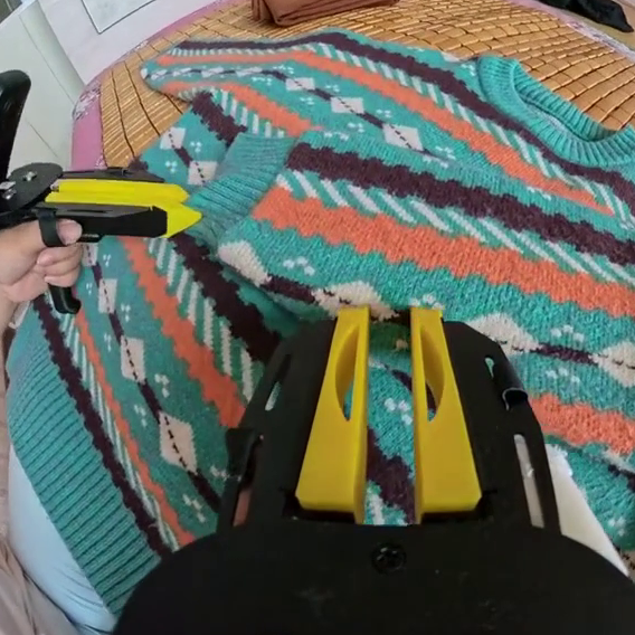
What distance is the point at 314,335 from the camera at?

Its depth is about 10.5cm.

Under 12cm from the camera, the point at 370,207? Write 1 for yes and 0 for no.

0

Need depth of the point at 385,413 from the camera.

Roughly 15.7cm from the viewpoint.

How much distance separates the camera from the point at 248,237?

Approximately 19.8cm.

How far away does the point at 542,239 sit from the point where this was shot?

Somewhere near 16.2cm.

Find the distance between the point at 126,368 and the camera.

The camera is 21.3cm from the point at 126,368.

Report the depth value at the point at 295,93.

27.6cm.

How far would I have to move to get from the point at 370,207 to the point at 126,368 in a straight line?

approx 20.4cm

